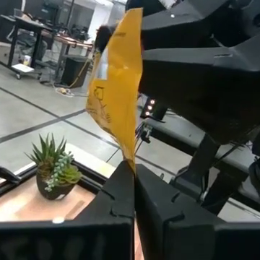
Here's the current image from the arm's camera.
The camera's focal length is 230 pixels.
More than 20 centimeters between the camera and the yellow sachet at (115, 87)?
No.
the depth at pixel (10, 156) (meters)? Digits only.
2.059
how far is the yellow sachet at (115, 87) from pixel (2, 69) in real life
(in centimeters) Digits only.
486.4
